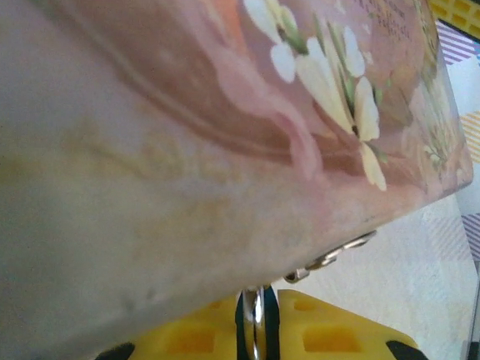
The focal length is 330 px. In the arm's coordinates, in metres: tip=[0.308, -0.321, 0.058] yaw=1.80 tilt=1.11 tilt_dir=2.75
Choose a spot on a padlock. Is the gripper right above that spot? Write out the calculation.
Padlock: at (257, 337)
Where the gripper would land: (174, 307)
Gap right in the picture ≈ -0.014 m (measured in the arm's xy plane; from this camera angle, the point appears right of the landing spot)
Gap up in the picture ≈ -0.006 m
Picture right, in the arm's axes = (cos(yaw), sin(yaw)) = (cos(1.80), sin(1.80)) = (-0.227, 0.974)
Picture up, in the arm's axes = (-sin(yaw), cos(yaw)) = (-0.974, -0.227)
Move = gap right · picture right + gap up · picture up = -0.014 · (-0.227, 0.974) + (-0.006) · (-0.974, -0.227) = (0.009, -0.012) m
New position = tip + move = (0.308, -0.321) + (0.009, -0.012) = (0.317, -0.333) m
Length of the move = √(0.009² + (-0.012)²) = 0.015 m
Lined up (within 0.02 m)? 0.015 < 0.02, so yes
